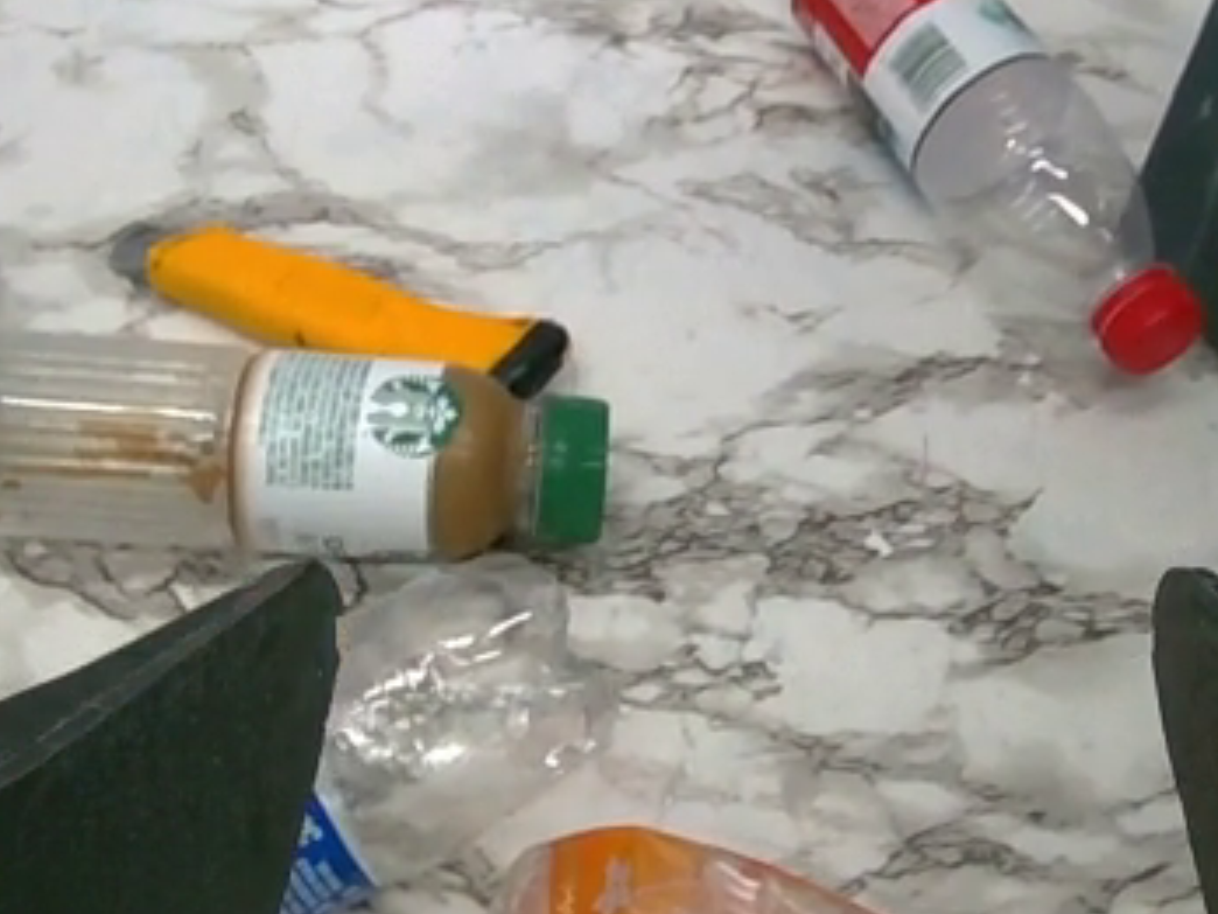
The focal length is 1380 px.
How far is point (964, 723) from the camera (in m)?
0.381
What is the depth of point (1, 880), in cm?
8.7
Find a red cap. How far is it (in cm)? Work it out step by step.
Pixel: (1149, 320)
Edge pixels: (1103, 351), (1191, 292)
Apparent size = √((1191 - 1103)² + (351 - 292)²) = 106 px
Actual size ≈ 3.2 cm
Depth = focal length × actual size / apparent size = 1380 × 3.2 / 106 = 41.7 cm
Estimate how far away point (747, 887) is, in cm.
29.5
